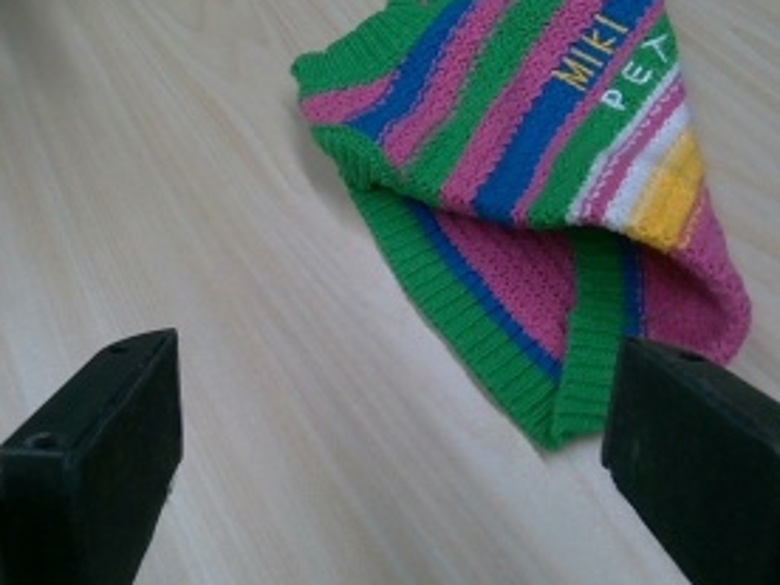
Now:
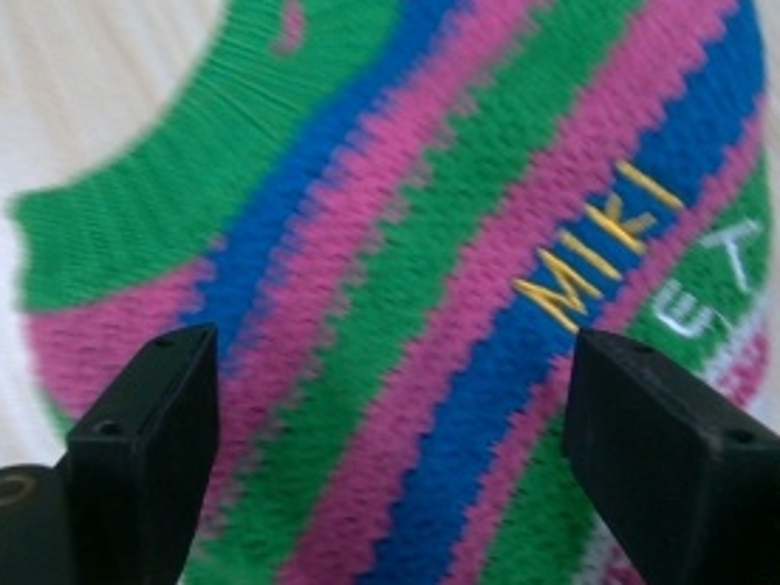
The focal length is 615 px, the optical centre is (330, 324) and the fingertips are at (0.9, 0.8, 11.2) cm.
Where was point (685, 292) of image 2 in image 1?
[636, 66]
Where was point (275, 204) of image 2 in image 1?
[434, 37]
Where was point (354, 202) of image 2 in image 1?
[471, 35]
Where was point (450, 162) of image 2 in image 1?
[515, 16]
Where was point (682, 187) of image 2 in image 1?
[627, 23]
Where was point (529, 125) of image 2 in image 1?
out of view
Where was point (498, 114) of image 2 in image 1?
out of view
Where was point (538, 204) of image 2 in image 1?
[558, 36]
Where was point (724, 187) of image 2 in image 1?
[647, 22]
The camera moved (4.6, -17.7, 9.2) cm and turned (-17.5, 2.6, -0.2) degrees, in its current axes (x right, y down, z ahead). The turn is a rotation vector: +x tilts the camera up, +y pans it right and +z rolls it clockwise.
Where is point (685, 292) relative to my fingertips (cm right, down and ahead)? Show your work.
Match in image 1: (636, 66)
Lens distortion: small
Corrected for the turn = (636, 66) rotated by (17.5, -2.6, 0.2) degrees = (661, -185)
Disparity in y = -185 - 292 = -477 px
Pixels from centre = -185 - 324 = -509 px
Depth = (focal length * move down - pixels from centre * move ahead) / disparity = (615 * (-17.7) - (-509) * 9.2) / (-477) = (-10885.5 - (-4682.8)) / (-477) = -6202.7 / (-477) = 13.0 cm
Right of the camera = (x - centre x) * depth / focal length = (685 - 330) * 13.0 / 615 = 7.5 cm
Down from the camera = (y - centre y) * depth / focal length = (292 - 324) * 13.0 / 615 = -0.7 cm
From the fingertips = (right, down, depth) - fingertips = (7.5, -0.7, 13.0) - (0.9, 0.8, 11.2) = (6.6, -1.5, 1.8) cm
Would closing now pinch that exact spot? no
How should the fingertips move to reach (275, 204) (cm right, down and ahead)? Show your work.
Match in image 1: (434, 37)
Lens distortion: small
Corrected for the turn = (434, 37) rotated by (17.5, -2.6, 0.2) degrees = (427, -236)
Disparity in y = -236 - 204 = -440 px
Pixels from centre = -236 - 324 = -560 px
Depth = (focal length * move down - pixels from centre * move ahead) / disparity = (615 * (-17.7) - (-560) * 9.2) / (-440) = (-10885.5 - (-5152)) / (-440) = -5733.5 / (-440) = 13.0 cm
Right of the camera = (x - centre x) * depth / focal length = (275 - 330) * 13.0 / 615 = -1.2 cm
Down from the camera = (y - centre y) * depth / focal length = (204 - 324) * 13.0 / 615 = -2.5 cm
From the fingertips = (right, down, depth) - fingertips = (-1.2, -2.5, 13.0) - (0.9, 0.8, 11.2) = (-2.1, -3.3, 1.8) cm
Would closing now pinch that exact spot? no
